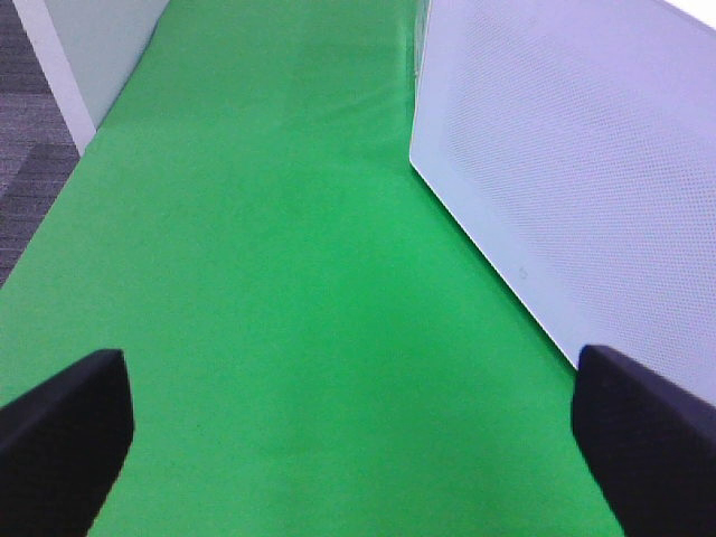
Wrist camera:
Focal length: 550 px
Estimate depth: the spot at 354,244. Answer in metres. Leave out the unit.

0.504

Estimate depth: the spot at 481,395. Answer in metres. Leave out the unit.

0.409

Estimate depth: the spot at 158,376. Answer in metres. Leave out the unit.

0.414

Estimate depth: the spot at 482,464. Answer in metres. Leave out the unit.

0.376

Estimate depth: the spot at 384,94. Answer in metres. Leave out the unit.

0.660

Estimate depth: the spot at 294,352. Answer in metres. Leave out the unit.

0.429

